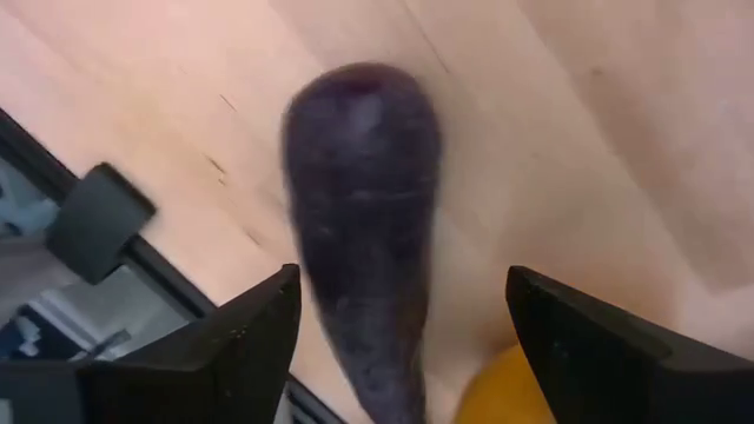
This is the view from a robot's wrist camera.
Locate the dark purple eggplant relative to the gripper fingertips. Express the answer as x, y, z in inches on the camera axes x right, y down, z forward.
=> (-0.5, -0.7, -0.7)
